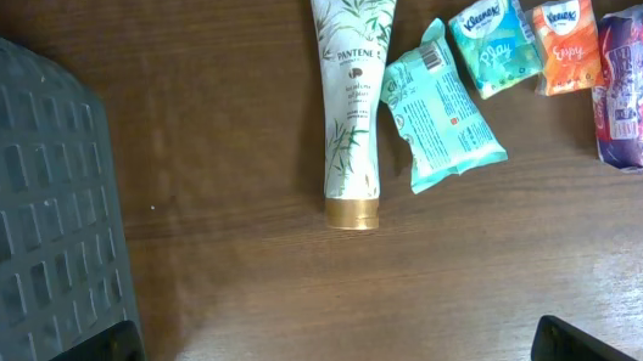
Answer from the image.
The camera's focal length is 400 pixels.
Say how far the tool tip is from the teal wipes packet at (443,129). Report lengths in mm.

Close to 265 millimetres.

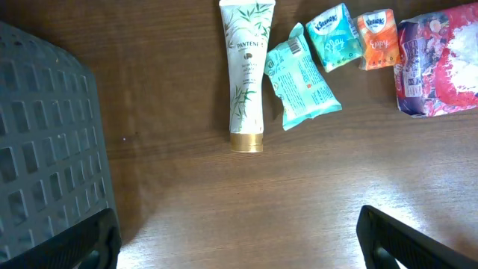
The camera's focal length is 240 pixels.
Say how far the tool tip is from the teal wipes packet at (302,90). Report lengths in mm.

Close to 265 millimetres.

